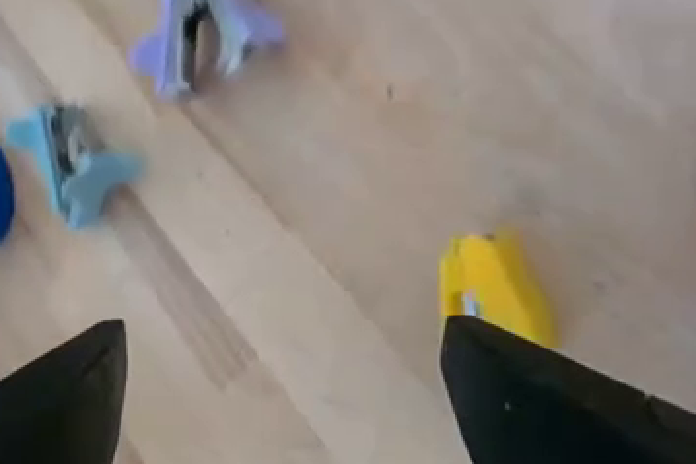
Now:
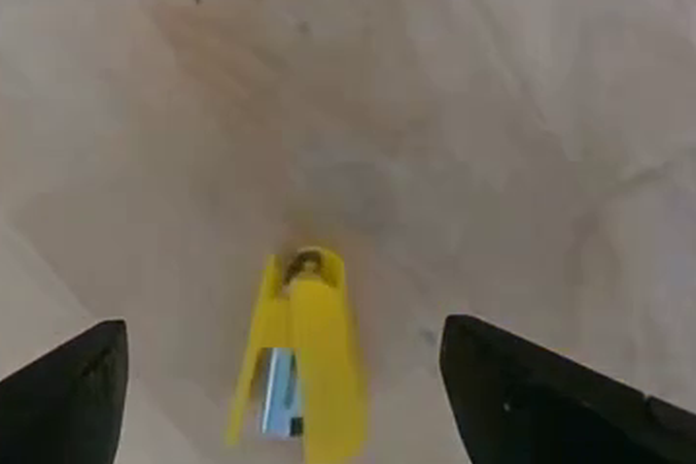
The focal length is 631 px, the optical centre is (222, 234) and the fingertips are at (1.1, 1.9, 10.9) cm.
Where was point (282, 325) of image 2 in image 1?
[459, 273]
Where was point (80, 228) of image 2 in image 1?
[348, 241]
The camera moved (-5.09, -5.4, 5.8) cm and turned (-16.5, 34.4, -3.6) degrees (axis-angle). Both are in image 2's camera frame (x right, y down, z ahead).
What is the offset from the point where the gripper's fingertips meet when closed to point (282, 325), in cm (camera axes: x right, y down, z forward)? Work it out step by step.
Same point in image 1: (459, 273)
Lens distortion: small
Without the rotation = (459, 273) rotated by (16.5, -34.4, 3.6) degrees = (68, 88)
Disparity in y = 88 - 325 = -237 px
Pixels from centre = 88 - 234 = -146 px
Depth = (focal length · move down - pixels from centre · move ahead) / disparity = (631 · (-5.4) - (-146) · 5.8) / (-237) = (-3407.4 - (-846.8)) / (-237) = -2560.6 / (-237) = 10.8 cm
Right of the camera = (x - centre x) · depth / focal length = (282 - 222) · 10.8 / 631 = 1.0 cm
Down from the camera = (y - centre y) · depth / focal length = (325 - 234) · 10.8 / 631 = 1.6 cm
Offset = (right, down, depth) - fingertips = (1.0, 1.6, 10.8) - (1.1, 1.9, 10.9) = (-0.1, -0.3, -0.1) cm
If I closed now, would that point be between the fingertips? yes
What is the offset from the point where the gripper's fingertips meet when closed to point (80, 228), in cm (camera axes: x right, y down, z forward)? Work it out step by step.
Same point in image 1: (348, 241)
Lens distortion: small
Without the rotation = (348, 241) rotated by (16.5, -34.4, 3.6) degrees = (-47, 38)
Disparity in y = 38 - 228 = -190 px
Pixels from centre = 38 - 234 = -196 px
Depth = (focal length · move down - pixels from centre · move ahead) / disparity = (631 · (-5.4) - (-196) · 5.8) / (-190) = (-3407.4 - (-1136.8)) / (-190) = -2270.6 / (-190) = 12.0 cm
Right of the camera = (x - centre x) · depth / focal length = (80 - 222) · 12.0 / 631 = -2.7 cm
Down from the camera = (y - centre y) · depth / focal length = (228 - 234) · 12.0 / 631 = -0.1 cm
Offset = (right, down, depth) - fingertips = (-2.7, -0.1, 12.0) - (1.1, 1.9, 10.9) = (-3.8, -2.0, 1.1) cm
If I closed now, would that point be between the fingertips? no
